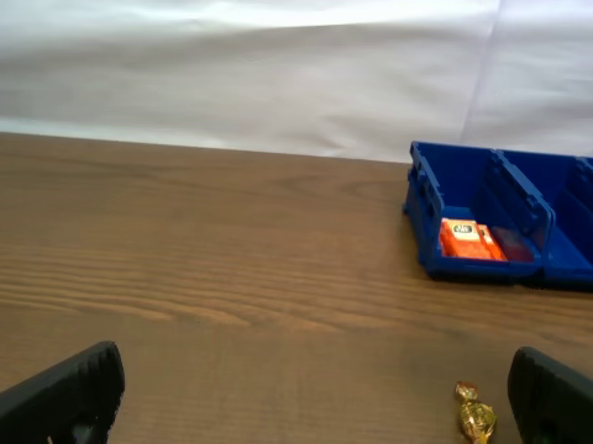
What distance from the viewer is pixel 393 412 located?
26.4 centimetres

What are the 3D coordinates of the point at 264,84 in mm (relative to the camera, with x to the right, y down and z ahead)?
(-44, -195, 569)

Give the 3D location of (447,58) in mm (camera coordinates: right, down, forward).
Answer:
(200, -216, 522)

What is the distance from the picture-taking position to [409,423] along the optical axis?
0.257 metres

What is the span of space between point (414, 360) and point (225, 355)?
0.142 metres

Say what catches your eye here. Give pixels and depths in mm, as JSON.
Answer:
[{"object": "tray", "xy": [463, 267], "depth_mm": 360}, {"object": "gold-wrapped candy", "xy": [473, 413], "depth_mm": 248}]

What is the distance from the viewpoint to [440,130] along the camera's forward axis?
0.573 meters

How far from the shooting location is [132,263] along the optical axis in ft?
1.257

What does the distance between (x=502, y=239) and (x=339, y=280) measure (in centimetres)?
17.7

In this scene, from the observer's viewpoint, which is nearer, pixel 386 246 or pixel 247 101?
pixel 386 246

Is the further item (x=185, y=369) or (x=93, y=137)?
(x=93, y=137)

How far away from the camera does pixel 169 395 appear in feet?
0.880

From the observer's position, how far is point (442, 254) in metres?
0.387

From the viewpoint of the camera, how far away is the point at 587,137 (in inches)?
22.36

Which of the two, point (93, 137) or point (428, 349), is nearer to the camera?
point (428, 349)

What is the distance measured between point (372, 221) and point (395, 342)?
0.181 metres

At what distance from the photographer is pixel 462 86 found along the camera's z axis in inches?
21.21

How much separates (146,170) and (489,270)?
439 mm
